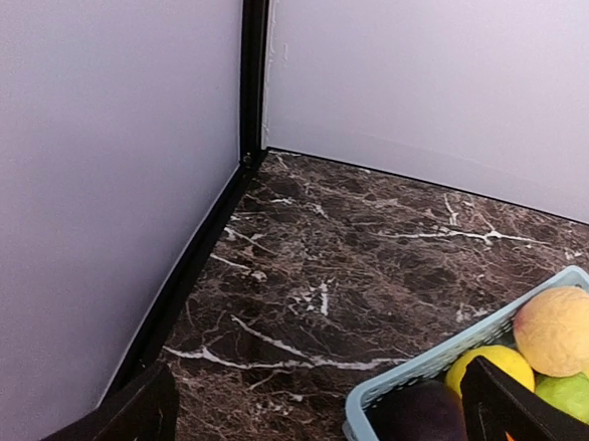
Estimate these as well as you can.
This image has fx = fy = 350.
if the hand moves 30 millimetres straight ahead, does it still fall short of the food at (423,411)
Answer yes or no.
yes

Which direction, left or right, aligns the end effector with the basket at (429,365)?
right

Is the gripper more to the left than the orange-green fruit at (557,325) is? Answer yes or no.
yes

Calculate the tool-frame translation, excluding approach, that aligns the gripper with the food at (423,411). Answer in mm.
right: 70; down: 115

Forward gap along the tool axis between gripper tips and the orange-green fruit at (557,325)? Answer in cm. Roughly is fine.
9

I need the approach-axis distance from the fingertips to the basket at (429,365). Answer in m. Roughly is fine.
0.09

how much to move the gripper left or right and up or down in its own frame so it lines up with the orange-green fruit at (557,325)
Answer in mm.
right: 180; down: 80

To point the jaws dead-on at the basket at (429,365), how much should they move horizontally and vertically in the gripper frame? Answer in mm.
right: 81; down: 109

